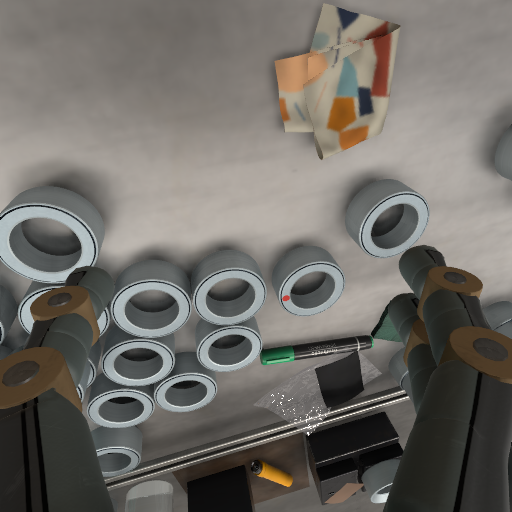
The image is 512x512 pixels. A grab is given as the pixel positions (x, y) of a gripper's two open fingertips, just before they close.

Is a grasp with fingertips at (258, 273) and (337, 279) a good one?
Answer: No

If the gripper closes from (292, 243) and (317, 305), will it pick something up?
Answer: Yes

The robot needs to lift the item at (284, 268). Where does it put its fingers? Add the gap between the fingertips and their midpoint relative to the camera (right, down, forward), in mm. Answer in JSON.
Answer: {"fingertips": [[268, 296], [343, 265]], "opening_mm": 82, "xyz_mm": [51, 25, 338]}

